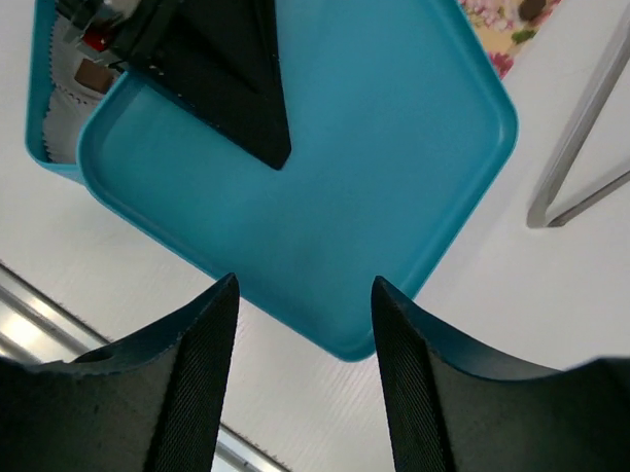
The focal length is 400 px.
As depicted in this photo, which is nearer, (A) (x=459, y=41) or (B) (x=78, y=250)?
(A) (x=459, y=41)

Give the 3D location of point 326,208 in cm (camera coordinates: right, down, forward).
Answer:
(0.6, -1.4, 20.5)

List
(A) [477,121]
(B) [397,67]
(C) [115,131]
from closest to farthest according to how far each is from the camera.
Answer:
(C) [115,131]
(B) [397,67]
(A) [477,121]

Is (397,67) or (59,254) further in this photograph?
(59,254)

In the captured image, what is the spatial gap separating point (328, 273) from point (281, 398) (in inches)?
6.69

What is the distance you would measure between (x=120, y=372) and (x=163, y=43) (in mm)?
119

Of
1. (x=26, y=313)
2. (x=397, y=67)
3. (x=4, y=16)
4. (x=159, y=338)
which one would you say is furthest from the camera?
(x=4, y=16)

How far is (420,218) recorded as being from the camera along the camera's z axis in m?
0.233

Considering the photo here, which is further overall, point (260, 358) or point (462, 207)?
point (260, 358)

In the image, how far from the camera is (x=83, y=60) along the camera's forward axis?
325 millimetres

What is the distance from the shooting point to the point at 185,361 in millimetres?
88

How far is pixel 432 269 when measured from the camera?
0.234 m

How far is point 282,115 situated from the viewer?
177mm

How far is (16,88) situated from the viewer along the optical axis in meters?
0.338

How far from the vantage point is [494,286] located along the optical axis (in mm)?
355

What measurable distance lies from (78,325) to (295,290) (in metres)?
0.223

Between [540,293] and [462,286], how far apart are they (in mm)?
73

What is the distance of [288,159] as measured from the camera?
19.0cm

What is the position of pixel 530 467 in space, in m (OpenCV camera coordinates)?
(0.027, 0.029, 0.051)

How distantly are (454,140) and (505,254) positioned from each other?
0.169m

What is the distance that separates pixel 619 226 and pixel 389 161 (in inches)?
11.26

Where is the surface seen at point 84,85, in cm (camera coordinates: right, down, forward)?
(-18.8, -12.3, 32.5)

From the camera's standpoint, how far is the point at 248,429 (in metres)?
0.327
